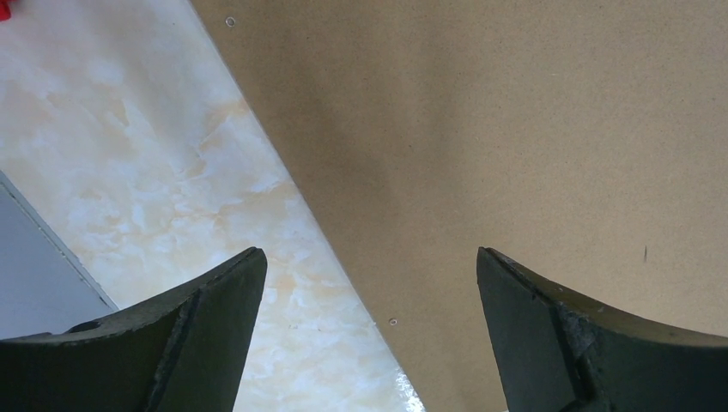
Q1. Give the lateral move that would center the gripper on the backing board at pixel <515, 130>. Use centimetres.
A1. About 7.5 centimeters right, I think.

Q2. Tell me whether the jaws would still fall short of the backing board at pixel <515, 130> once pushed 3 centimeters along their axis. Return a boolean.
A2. true

